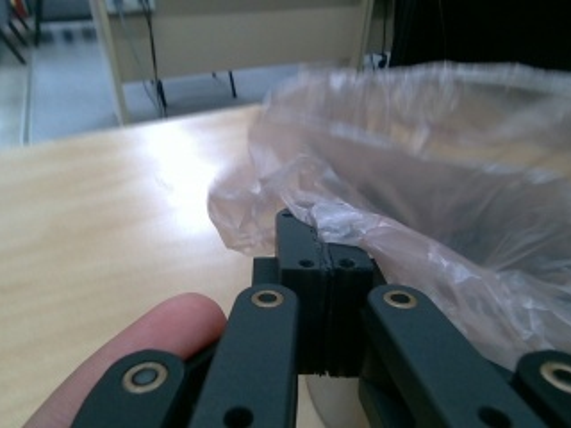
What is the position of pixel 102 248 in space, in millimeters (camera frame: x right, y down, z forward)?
(-152, 29, 315)

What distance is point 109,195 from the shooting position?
0.376 metres

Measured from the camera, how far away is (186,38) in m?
1.517

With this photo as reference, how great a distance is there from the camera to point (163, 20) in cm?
143.9

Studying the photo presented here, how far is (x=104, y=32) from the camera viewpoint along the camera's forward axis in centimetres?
137.6

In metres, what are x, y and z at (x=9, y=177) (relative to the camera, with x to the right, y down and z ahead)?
(-0.289, -0.038, 0.393)

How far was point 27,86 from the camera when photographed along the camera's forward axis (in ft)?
7.465

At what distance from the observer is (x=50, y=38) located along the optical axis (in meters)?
3.149

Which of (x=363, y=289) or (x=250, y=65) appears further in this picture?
(x=250, y=65)

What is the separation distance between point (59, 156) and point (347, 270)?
1.477ft

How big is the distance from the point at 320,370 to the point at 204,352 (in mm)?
28

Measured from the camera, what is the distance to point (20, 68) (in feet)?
8.244

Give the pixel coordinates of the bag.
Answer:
[470,179]

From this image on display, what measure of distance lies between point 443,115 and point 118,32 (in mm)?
1510

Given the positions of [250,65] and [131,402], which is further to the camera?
[250,65]

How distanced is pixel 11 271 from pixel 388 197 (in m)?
0.286

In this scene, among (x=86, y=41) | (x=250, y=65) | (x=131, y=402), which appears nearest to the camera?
(x=131, y=402)

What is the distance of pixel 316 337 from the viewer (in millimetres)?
83
